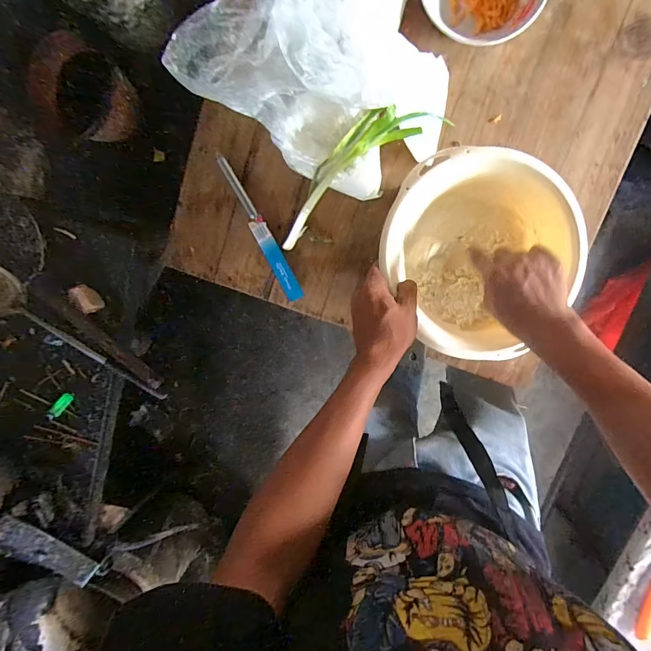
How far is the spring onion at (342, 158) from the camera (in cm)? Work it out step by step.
Edge pixels: (281, 247), (447, 119)
True size ≈ 27.8 cm
Size in the image = √((447 − 281)² + (247 − 119)²) = 210 px
Focal length ≈ 370 px
Distance = focal length × true size ÷ size in the image = 370 × 27.8 ÷ 210 = 49.0 cm
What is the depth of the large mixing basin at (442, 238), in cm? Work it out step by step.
Edge pixels: (483, 145), (483, 361)
True size ≈ 28.6 cm
Size in the image = 361 − 145 = 216 px
Distance = focal length × true size ÷ size in the image = 370 × 28.6 ÷ 216 = 49.0 cm
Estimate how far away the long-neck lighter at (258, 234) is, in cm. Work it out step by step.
Edge pixels: (218, 154), (298, 300)
True size ≈ 24.2 cm
Size in the image = √((298 − 218)² + (300 − 154)²) = 166 px
Distance = focal length × true size ÷ size in the image = 370 × 24.2 ÷ 166 = 53.9 cm
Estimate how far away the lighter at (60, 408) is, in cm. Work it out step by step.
Edge pixels: (48, 418), (73, 394)
True size ≈ 8.4 cm
Size in the image = √((73 − 48)² + (418 − 394)²) = 35 px
Distance = focal length × true size ÷ size in the image = 370 × 8.4 ÷ 35 = 88.8 cm
